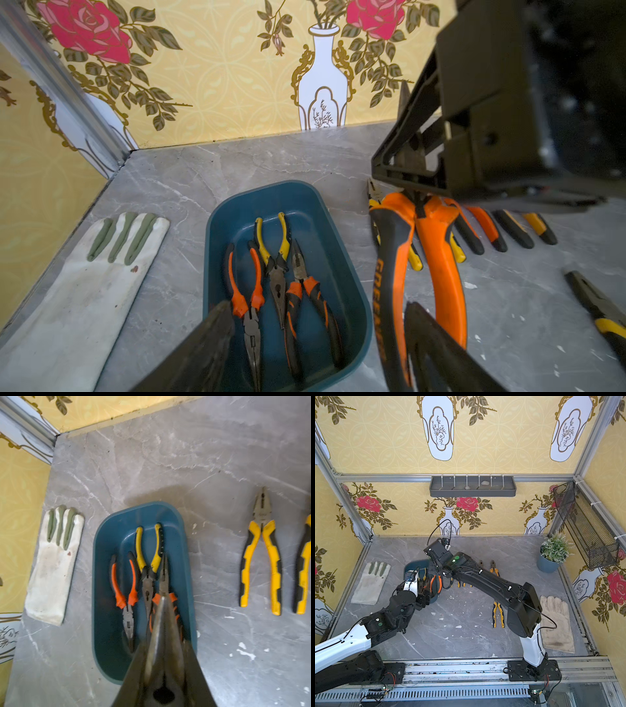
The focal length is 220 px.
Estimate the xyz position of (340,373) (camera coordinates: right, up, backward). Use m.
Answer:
(0.022, -0.147, -0.186)

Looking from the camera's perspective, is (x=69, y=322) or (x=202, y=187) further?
(x=202, y=187)

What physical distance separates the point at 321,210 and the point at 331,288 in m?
0.100

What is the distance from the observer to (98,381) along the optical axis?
24.7cm

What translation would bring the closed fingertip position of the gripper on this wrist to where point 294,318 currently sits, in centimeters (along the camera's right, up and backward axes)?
(-2.4, -9.4, -16.8)

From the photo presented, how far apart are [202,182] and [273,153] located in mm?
162

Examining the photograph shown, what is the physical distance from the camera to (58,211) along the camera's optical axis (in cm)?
42.3

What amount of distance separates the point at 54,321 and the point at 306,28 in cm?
59.3

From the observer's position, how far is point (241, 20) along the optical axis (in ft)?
1.409

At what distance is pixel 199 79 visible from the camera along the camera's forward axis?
0.488 meters

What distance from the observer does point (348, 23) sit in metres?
0.456

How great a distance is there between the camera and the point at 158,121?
0.536 meters

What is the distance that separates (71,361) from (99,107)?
1.579ft

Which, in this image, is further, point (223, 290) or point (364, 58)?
point (364, 58)

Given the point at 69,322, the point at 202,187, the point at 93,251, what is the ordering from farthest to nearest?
the point at 202,187
the point at 93,251
the point at 69,322

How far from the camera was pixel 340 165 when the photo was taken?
1.544 ft

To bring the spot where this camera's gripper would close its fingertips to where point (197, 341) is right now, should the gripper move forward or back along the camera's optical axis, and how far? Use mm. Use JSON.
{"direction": "back", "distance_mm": 22}

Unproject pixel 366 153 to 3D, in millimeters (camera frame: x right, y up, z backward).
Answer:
(115, 76, -493)

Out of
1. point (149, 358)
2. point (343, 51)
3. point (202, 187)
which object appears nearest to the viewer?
point (149, 358)

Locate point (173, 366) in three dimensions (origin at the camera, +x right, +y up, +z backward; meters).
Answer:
(-0.042, -0.049, -0.064)

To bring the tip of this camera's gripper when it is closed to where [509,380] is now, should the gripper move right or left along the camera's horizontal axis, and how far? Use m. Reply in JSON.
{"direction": "right", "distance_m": 0.203}

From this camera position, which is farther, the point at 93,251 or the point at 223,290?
the point at 93,251

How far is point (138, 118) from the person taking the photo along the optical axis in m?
0.524

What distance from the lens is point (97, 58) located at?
1.428 feet

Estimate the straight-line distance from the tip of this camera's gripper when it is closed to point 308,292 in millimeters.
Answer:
200

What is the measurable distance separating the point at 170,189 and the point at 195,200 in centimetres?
6.9

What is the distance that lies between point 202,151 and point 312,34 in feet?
1.154
